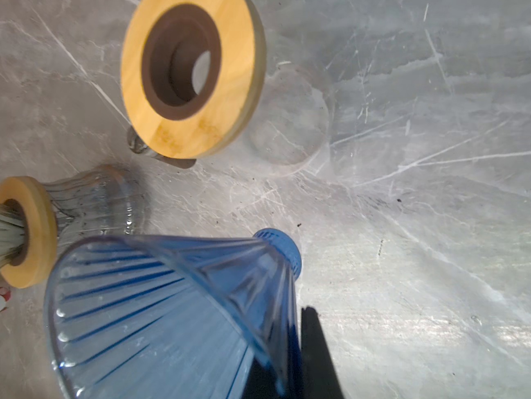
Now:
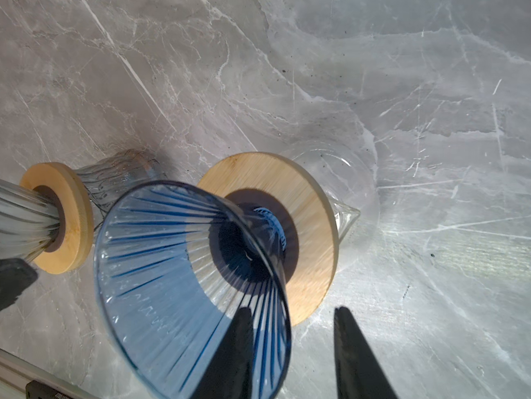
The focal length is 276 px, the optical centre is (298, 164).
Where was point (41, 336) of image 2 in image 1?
[41, 385]
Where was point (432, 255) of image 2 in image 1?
[398, 200]
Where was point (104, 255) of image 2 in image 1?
moved
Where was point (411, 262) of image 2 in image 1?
[379, 213]
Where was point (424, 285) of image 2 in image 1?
[398, 235]
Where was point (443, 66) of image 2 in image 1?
[372, 7]
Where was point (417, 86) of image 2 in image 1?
[352, 33]
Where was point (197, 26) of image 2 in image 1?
hidden
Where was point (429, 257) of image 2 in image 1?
[396, 203]
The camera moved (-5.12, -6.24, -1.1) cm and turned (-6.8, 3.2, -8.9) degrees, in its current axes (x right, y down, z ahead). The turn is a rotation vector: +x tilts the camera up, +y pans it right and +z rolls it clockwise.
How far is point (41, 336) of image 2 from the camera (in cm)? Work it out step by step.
Match in image 1: (41, 385)
Lens distortion: small, but non-square pixels can throw off triangulation
Depth: about 46.9 cm
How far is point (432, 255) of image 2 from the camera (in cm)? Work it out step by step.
Match in image 1: (398, 200)
Lens distortion: small, but non-square pixels can throw off triangulation
Depth: about 24.1 cm
